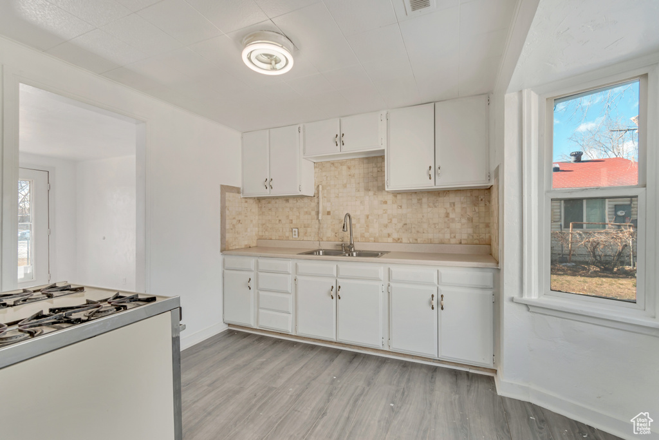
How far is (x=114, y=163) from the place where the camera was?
15.8ft

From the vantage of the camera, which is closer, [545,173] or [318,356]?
[545,173]

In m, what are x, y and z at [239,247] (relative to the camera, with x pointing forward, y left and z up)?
(3.52, 1.07, -0.33)

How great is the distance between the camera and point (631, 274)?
1.62m

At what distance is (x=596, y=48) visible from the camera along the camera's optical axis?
56.9 inches

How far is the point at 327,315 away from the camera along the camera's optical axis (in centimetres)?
276

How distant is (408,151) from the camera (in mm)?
2723

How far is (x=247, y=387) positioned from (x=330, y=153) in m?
2.19

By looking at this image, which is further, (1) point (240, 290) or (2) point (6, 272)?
(1) point (240, 290)

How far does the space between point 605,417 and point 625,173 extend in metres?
1.37

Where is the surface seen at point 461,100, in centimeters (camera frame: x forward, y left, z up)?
(252, -113, 102)

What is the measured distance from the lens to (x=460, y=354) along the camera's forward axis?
7.55 ft

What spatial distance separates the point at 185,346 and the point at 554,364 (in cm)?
293

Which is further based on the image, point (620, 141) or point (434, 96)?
point (434, 96)

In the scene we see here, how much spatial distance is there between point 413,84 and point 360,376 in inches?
90.6

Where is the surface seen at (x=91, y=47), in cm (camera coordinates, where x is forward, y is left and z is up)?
(180, 146, 105)

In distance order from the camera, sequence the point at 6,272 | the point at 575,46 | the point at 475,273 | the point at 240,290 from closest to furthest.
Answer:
1. the point at 575,46
2. the point at 6,272
3. the point at 475,273
4. the point at 240,290

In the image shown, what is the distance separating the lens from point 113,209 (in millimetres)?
4781

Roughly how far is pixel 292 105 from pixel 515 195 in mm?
1958

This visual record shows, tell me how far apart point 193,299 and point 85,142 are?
2.86 metres

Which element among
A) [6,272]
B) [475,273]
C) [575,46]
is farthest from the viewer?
[475,273]

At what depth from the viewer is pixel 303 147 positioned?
3180 millimetres

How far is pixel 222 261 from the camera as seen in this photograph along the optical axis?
10.7ft
